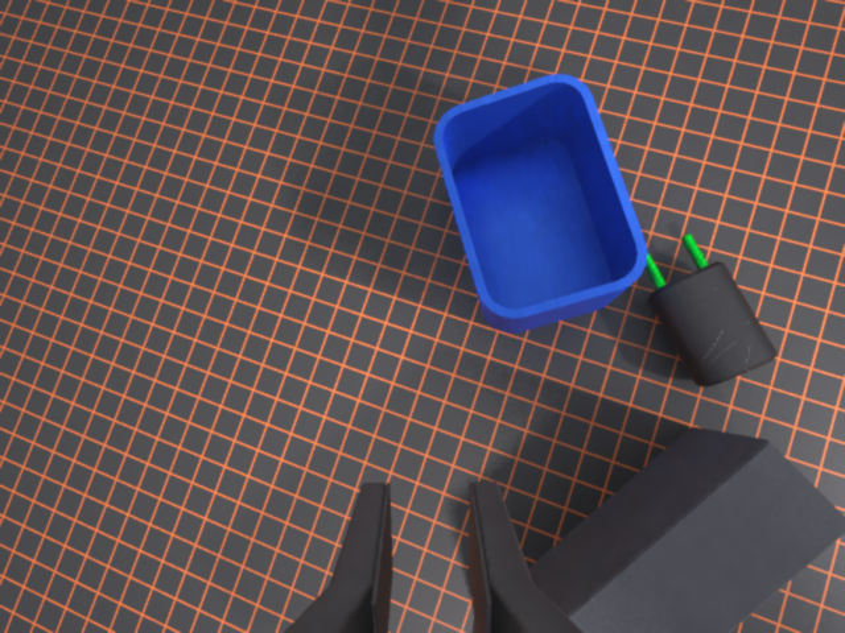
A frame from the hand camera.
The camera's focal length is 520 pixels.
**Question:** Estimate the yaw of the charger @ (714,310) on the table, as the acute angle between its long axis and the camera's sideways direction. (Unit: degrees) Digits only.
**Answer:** 66

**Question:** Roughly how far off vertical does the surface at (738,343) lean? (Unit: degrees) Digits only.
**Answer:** 90

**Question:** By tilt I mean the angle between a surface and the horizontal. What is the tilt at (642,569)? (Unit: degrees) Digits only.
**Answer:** 0

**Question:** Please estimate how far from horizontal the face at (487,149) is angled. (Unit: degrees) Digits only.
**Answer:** 89

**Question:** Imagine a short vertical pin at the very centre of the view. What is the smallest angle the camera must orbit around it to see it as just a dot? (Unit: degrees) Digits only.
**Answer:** 12

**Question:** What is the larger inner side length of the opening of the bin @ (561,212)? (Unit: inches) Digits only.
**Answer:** 3.2

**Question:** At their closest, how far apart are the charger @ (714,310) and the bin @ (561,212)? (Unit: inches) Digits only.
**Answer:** 0.3

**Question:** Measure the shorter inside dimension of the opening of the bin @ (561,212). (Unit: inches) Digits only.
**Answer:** 2.2

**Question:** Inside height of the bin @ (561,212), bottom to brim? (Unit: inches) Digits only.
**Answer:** 1.8

